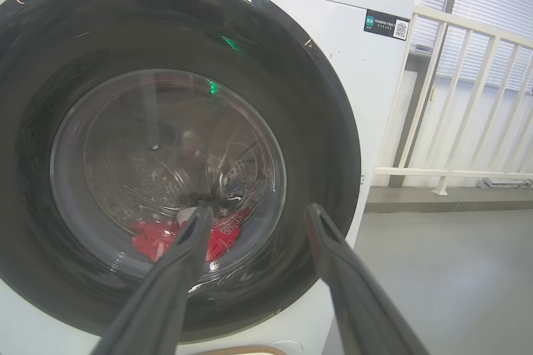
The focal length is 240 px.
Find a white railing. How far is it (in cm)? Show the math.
Location: (524, 126)
Edge pixels: (469, 177), (504, 31)
Span in the image = √((504 − 469)² + (177 − 31)²) = 150 px
True span ≈ 87.2 cm
Depth = focal length × true span ÷ span in the image = 240 × 87.2 ÷ 150 = 139.5 cm
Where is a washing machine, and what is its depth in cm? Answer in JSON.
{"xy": [246, 72], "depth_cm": 26.3}
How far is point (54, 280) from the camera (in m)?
0.292
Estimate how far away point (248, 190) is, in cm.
39.0
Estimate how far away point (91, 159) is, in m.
0.343
